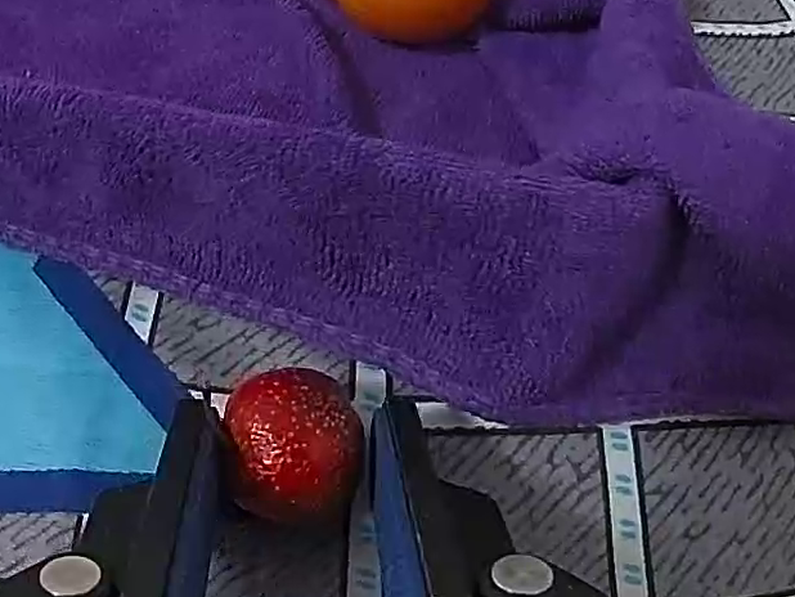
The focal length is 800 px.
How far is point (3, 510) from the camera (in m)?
0.118
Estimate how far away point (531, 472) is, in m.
0.119
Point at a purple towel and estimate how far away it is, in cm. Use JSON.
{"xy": [148, 68], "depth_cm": 18.0}
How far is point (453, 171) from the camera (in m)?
0.113
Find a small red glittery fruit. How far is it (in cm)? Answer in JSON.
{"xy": [290, 444], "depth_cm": 11.0}
